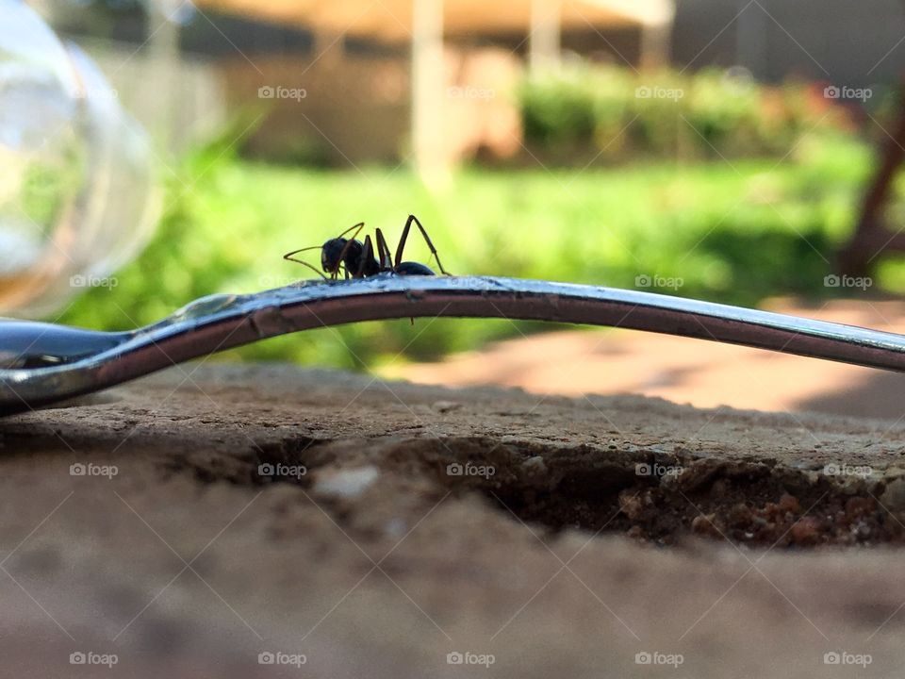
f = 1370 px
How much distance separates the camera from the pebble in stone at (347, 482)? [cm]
8.3
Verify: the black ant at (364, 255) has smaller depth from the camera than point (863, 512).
no
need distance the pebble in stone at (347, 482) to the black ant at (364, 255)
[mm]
29
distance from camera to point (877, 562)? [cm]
7.9
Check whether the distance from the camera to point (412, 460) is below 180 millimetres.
yes
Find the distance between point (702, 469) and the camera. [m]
0.086
